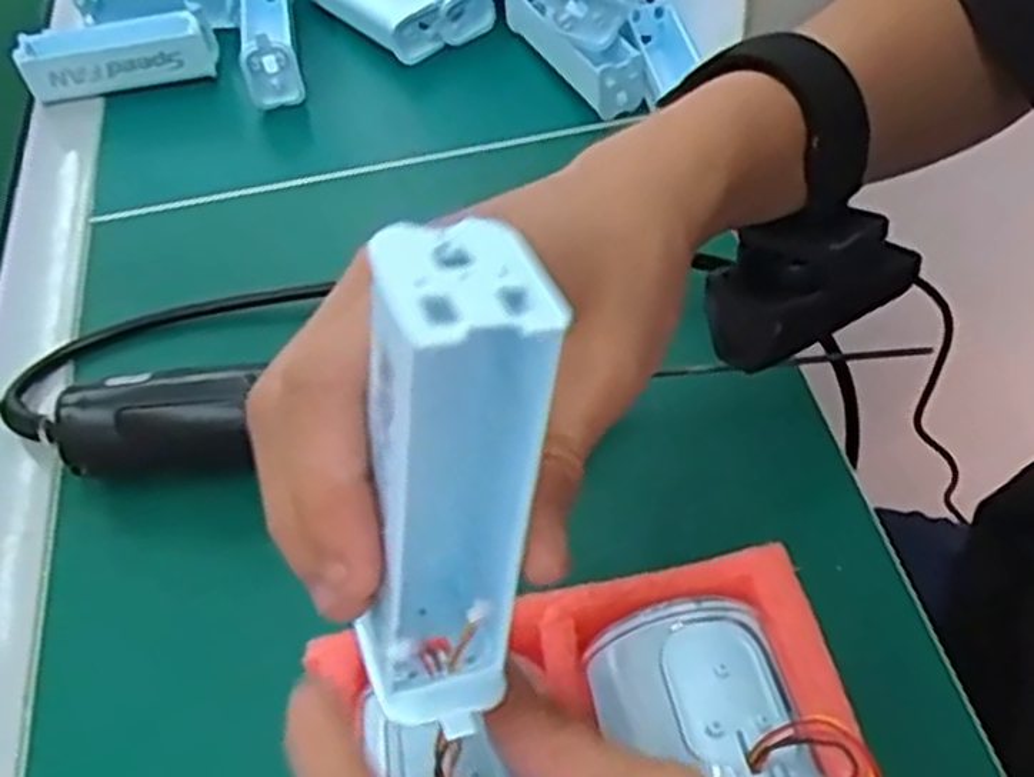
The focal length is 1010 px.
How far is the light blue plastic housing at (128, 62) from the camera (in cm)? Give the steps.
Endpoints: (18, 70), (216, 38)
Real span: about 11.1 cm
Span in pixels = sqrt((216 - 18)^2 + (70 - 38)^2) = 201 px
Depth = focal length * real span / span in pixels = 1010 * 11.1 / 201 = 55.8 cm
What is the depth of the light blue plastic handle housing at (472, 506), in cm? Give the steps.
Endpoints: (472, 218), (456, 736)
Real span: about 9.4 cm
Span in pixels = sqrt((472 - 456)^2 + (736 - 218)^2) = 518 px
Depth = focal length * real span / span in pixels = 1010 * 9.4 / 518 = 18.3 cm
